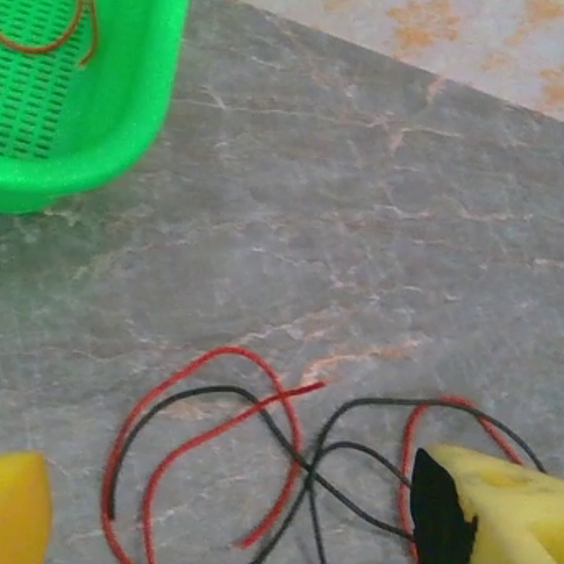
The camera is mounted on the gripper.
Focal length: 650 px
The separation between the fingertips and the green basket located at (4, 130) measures 31 centimetres.
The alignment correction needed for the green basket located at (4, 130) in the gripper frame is 13 centimetres left and 3 centimetres down.
